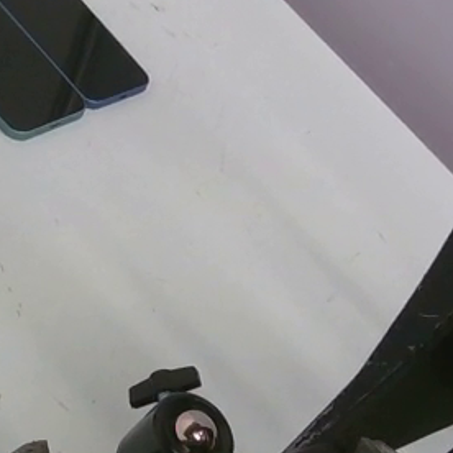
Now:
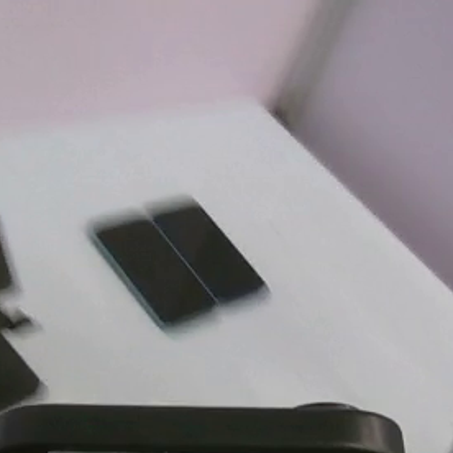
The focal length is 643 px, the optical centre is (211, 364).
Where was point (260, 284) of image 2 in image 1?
[143, 80]
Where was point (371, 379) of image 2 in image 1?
[286, 197]
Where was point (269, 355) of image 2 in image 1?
[158, 167]
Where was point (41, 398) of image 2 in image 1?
out of view
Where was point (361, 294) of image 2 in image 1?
[268, 91]
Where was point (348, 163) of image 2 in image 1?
out of view
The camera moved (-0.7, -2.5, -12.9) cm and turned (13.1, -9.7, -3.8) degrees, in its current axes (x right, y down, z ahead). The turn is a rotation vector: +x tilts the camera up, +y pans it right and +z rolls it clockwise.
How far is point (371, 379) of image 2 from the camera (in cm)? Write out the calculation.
Match in image 1: (286, 197)
Lens distortion: small
With the camera's turn undone = (286, 197) rotated by (-13.1, 9.7, 3.8) degrees = (402, 354)
Shift in x = 402 − 371 = 31 px
Pixels from centre = 402 − 211 = 191 px
Depth = (focal length × move right − pixels from centre × move ahead) / shift = (643 × (-0.7) − 191 × (-12.9)) / 31 = (-450.1 − (-2463.9)) / 31 = 2013.8 / 31 = 65.0 cm
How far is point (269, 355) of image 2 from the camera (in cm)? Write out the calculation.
Match in image 1: (158, 167)
Lens distortion: small
With the camera's turn undone = (158, 167) rotated by (-13.1, 9.7, 3.8) degrees = (275, 320)
Shift in y = 320 − 355 = -35 px
Pixels from centre = 320 − 364 = -44 px
Depth = (focal length × move down − pixels from centre × move ahead) / shift = (643 × (-2.5) − (-44) × (-12.9)) / (-35) = (-1607.5 − 567.6) / (-35) = -2175.1 / (-35) = 62.1 cm
